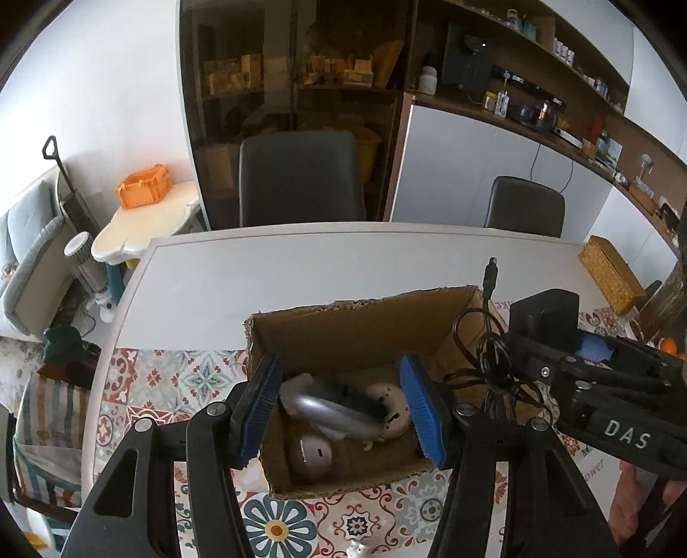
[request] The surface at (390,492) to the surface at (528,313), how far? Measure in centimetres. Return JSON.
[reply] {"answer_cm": 26.2}
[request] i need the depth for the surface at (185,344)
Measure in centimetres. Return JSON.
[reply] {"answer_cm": 35.1}
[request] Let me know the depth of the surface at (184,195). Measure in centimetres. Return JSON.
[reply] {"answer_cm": 111.9}
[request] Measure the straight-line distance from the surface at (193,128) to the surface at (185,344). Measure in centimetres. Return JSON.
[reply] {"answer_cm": 91.4}
